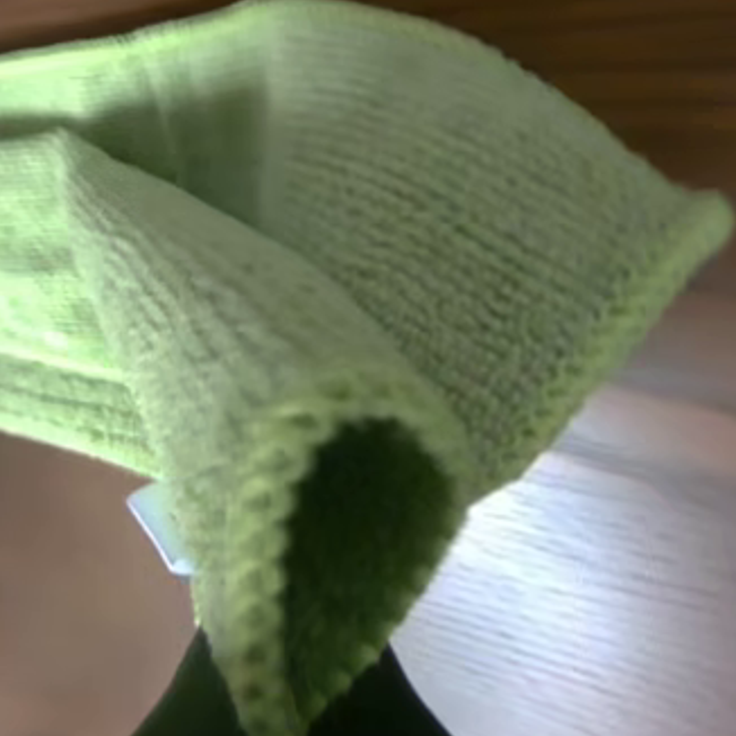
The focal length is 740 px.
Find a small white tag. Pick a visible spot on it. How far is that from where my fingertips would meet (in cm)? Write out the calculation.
Where the fingertips would meet: at (276, 606), depth ≈ 9.5 cm
Small white tag: at (145, 502), depth ≈ 25.5 cm
Ahead = object depth − fingertip depth = 25.5 − 9.5 = 16.0 cm
Right of the fingertips ≈ -4.6 cm
Down from the fingertips ≈ 2.2 cm
Distance = √(ahead² + right² + down²) = √(16.0² + (-4.6)² + 2.2²) = 16.8 cm
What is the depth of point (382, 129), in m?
0.15
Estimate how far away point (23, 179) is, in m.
0.22
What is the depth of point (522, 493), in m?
0.18
